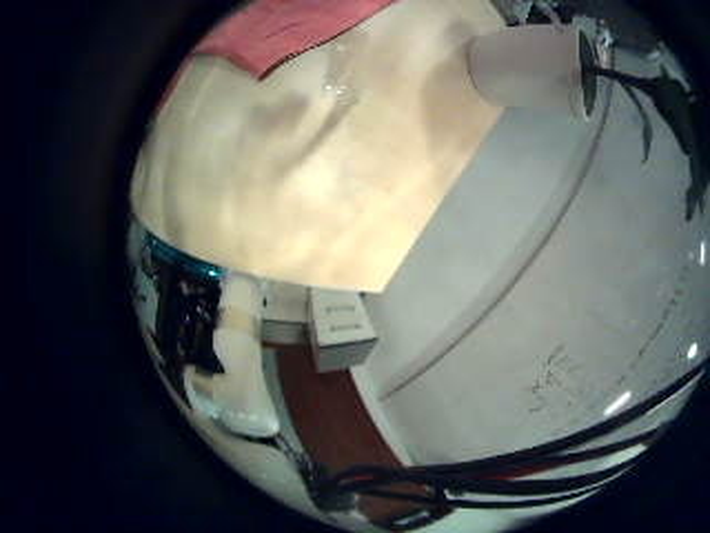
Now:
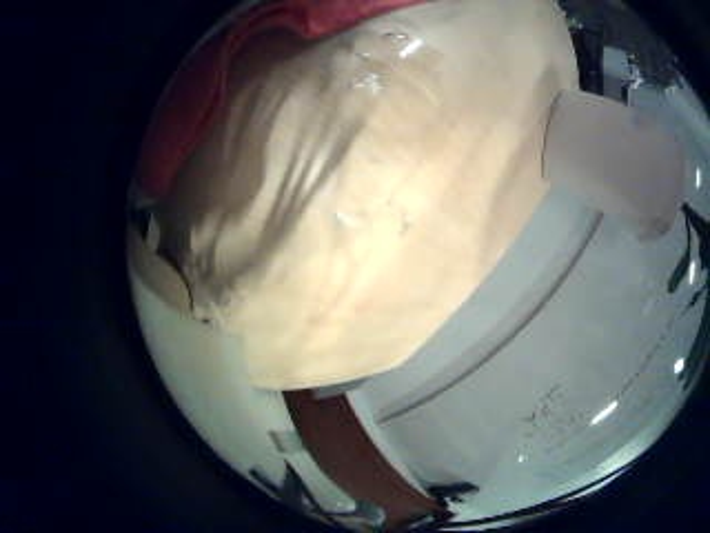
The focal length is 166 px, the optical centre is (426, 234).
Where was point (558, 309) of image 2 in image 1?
[554, 258]
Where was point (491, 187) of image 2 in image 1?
[419, 87]
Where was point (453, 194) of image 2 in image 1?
[387, 85]
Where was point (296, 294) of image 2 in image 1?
[297, 129]
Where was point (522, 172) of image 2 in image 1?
[450, 83]
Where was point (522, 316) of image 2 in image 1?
[517, 267]
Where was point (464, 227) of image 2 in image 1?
[404, 111]
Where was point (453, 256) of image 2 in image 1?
[401, 135]
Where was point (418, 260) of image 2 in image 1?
[370, 126]
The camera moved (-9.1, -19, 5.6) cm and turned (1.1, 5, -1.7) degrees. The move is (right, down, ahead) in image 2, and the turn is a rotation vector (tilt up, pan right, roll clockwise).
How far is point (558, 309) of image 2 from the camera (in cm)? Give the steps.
Same point in image 1: (554, 258)
Lens distortion: too large to triangulate
Estimated depth ≈ 53.0 cm
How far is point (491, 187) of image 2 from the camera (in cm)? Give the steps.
Same point in image 1: (419, 87)
Lens distortion: too large to triangulate
Estimated depth ≈ 16.5 cm
